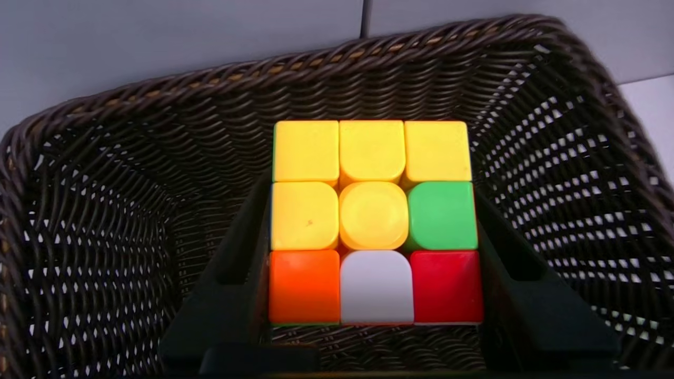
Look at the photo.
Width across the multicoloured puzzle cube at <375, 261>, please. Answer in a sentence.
The physical width of the multicoloured puzzle cube at <375, 261> comes out to 5.7 cm.
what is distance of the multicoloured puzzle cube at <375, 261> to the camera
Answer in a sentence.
Along the camera's viewing axis, the multicoloured puzzle cube at <375, 261> is 9.1 cm out.
